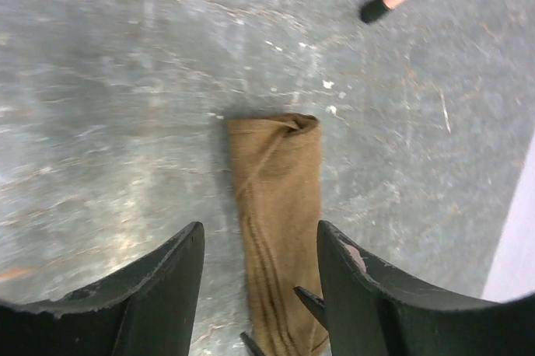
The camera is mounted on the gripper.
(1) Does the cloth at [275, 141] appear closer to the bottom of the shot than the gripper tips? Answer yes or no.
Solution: No
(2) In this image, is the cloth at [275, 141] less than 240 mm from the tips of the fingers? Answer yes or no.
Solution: Yes
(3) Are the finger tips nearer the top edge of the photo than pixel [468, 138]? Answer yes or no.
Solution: No
